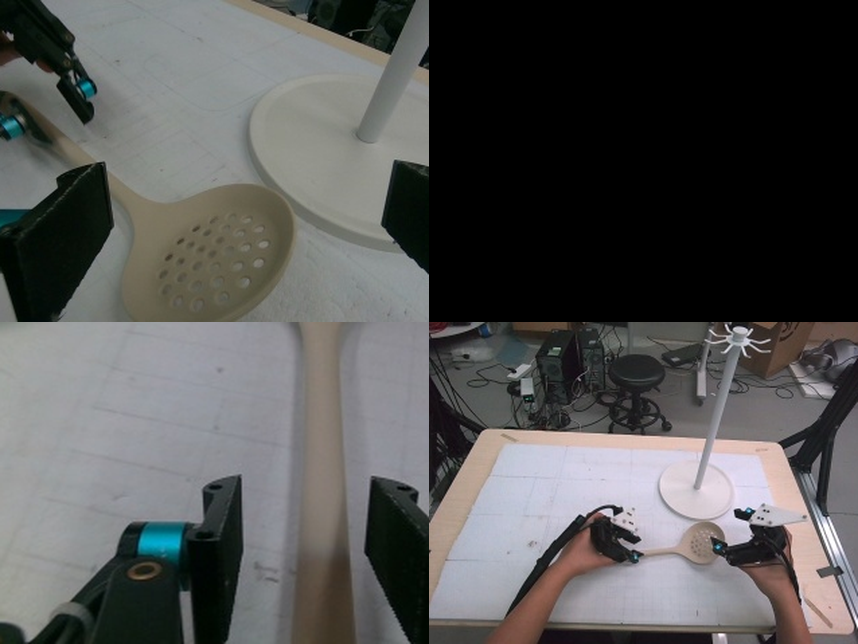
In camera coordinates, the spoon handle at (323, 543) has a depth of 102 millimeters.
The spot at pixel (134, 343) sits 169 millimeters from the camera.
Of the two, the spot at pixel (290, 389) and the spot at pixel (116, 606), the one nearest the camera is the spot at pixel (116, 606).
The depth of the spot at pixel (23, 408) is 159 millimeters.
From the viewpoint of this photo, the spot at pixel (361, 382) is 150 millimeters away.
From the look of it, the spot at pixel (130, 449) is 147 millimeters from the camera.
The camera is separated from the spot at pixel (32, 527) by 138 millimeters.
